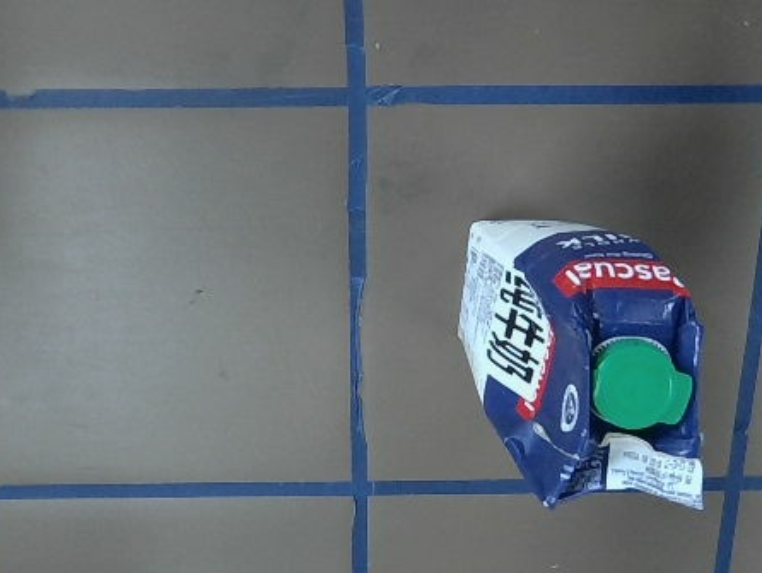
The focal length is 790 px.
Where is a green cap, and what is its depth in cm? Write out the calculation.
Pixel: (639, 392)
Edge pixels: (593, 383), (692, 383)
Apparent size = 692 − 593 = 99 px
Physical size ≈ 3.5 cm
Distance = focal length × physical size ÷ apparent size = 790 × 3.5 ÷ 99 = 27.9 cm
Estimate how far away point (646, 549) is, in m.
0.52
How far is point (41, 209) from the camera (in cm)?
44.8
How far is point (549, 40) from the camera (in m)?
0.43
